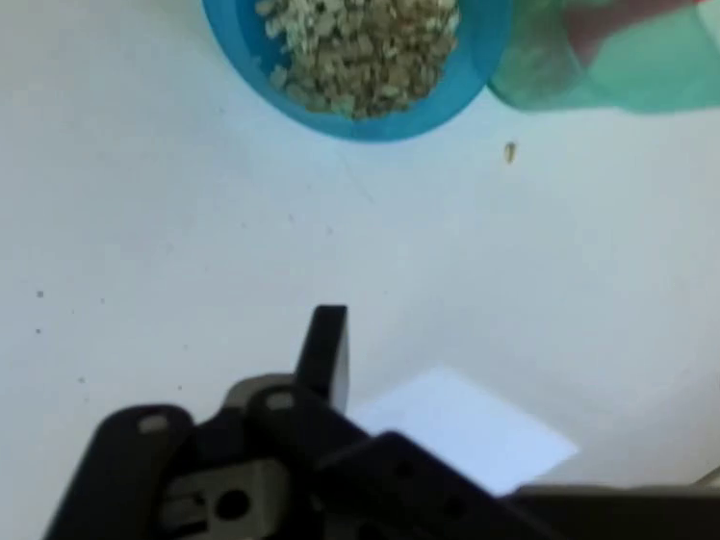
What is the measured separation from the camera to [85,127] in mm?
277

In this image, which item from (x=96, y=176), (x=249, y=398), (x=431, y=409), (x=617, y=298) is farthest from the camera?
(x=617, y=298)

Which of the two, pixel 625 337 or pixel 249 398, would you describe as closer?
pixel 249 398

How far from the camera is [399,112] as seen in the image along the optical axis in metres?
0.29

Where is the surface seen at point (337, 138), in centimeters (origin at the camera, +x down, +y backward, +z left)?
(-5.7, -30.2, 0.9)

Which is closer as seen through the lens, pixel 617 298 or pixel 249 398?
pixel 249 398

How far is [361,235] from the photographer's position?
313 mm

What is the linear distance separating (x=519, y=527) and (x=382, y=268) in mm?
242

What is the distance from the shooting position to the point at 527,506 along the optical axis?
8.8 centimetres

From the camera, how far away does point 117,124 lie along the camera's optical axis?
0.28 meters

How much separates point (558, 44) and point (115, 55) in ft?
0.55

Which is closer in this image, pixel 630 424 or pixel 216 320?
pixel 216 320

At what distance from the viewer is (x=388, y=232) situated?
1.038ft

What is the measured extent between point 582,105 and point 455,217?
78mm

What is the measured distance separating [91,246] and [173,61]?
80 mm

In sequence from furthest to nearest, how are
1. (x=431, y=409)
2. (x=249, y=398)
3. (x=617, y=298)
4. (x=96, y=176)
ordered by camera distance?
(x=617, y=298), (x=431, y=409), (x=96, y=176), (x=249, y=398)

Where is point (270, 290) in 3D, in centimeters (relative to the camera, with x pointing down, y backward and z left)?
(0.8, -30.4, 3.8)

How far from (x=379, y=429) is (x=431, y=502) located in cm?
24.5

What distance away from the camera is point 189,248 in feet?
0.96

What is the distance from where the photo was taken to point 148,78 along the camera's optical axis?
282 millimetres

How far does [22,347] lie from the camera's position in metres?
0.28

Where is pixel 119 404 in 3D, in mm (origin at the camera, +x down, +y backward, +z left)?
(54, -291, 96)

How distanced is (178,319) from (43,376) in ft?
0.18
